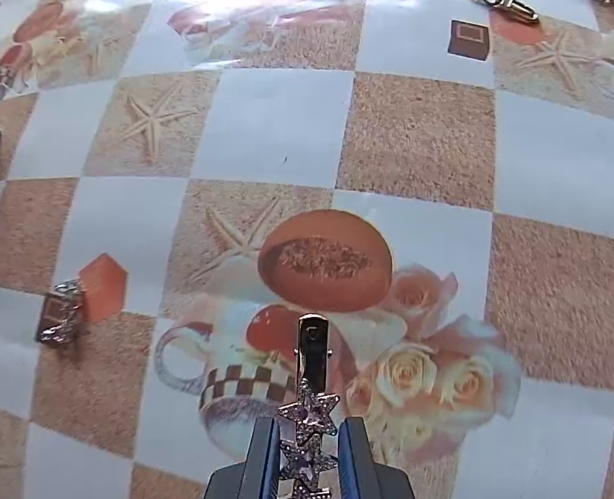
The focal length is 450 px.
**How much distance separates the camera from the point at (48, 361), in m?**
0.186

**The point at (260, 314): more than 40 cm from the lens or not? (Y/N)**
N

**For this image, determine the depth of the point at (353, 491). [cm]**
8.4

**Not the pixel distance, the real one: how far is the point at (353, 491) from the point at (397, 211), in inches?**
4.6

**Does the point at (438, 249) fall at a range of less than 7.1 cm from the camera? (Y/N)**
N

